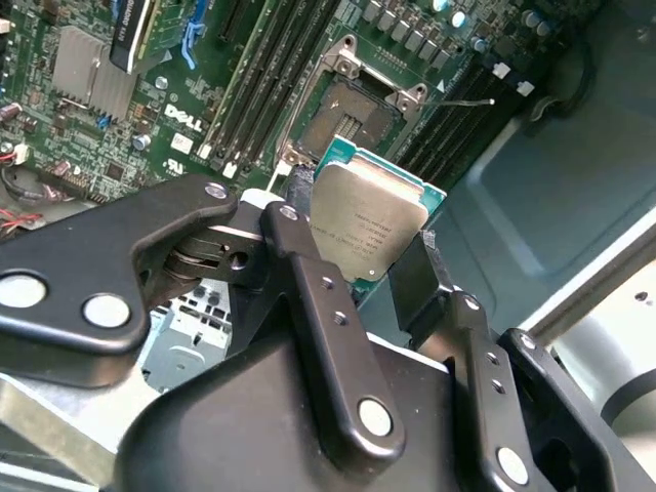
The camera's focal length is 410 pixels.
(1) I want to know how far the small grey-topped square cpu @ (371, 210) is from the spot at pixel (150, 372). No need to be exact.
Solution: ~24 centimeters.
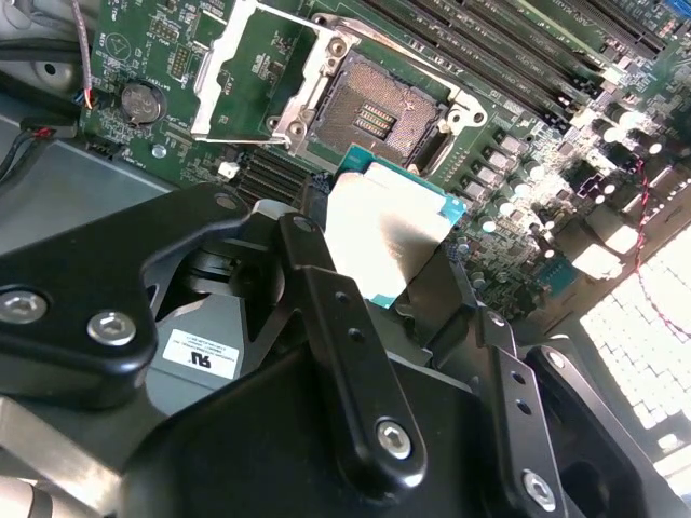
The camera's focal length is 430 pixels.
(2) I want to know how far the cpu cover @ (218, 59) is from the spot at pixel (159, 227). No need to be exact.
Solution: ~10 centimeters.
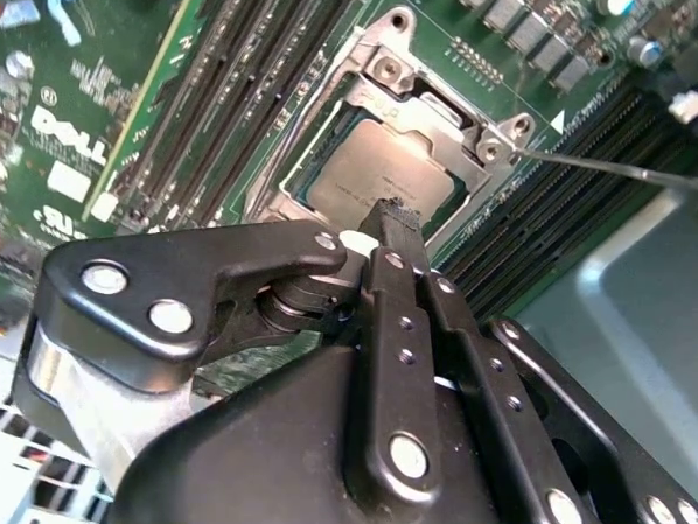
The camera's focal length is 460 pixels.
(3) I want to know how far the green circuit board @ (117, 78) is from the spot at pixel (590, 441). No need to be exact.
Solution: ~17 centimeters.
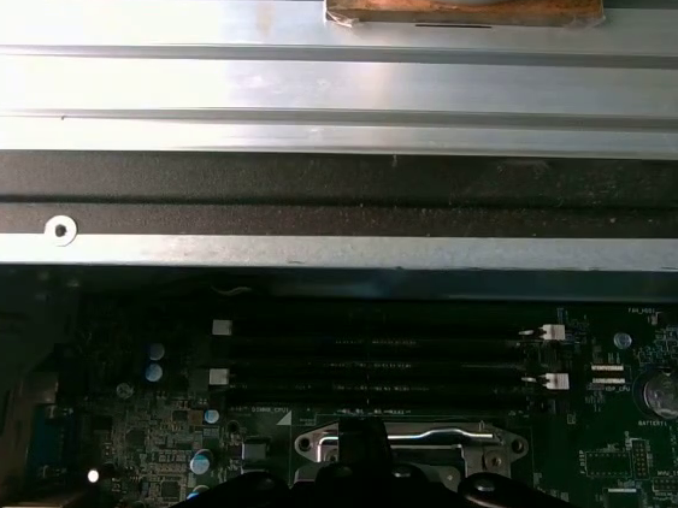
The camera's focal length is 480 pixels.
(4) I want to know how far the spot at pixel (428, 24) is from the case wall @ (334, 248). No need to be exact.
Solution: ~25 centimeters.
